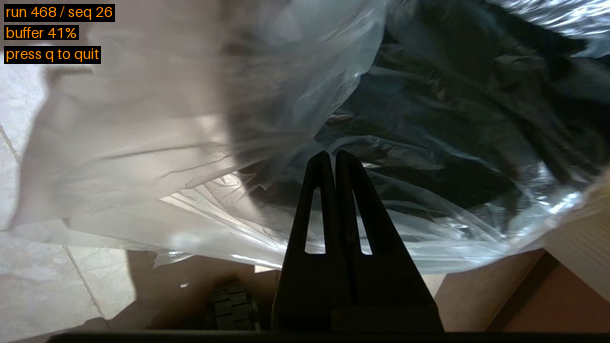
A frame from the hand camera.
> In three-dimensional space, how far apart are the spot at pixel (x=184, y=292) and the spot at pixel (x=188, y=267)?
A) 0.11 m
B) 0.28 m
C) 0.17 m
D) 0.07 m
D
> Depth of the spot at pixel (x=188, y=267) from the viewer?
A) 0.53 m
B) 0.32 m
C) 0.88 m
A
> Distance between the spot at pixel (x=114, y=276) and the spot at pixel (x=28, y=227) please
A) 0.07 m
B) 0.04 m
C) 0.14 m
C
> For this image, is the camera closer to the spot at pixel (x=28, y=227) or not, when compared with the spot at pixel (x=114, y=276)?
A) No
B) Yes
B
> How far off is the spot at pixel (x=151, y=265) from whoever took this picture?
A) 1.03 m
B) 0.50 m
B
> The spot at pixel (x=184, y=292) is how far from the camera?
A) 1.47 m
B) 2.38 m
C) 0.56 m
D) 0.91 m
C
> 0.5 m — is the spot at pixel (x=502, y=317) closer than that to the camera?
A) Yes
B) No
B
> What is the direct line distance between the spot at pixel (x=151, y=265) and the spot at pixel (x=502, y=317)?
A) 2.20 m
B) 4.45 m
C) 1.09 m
C
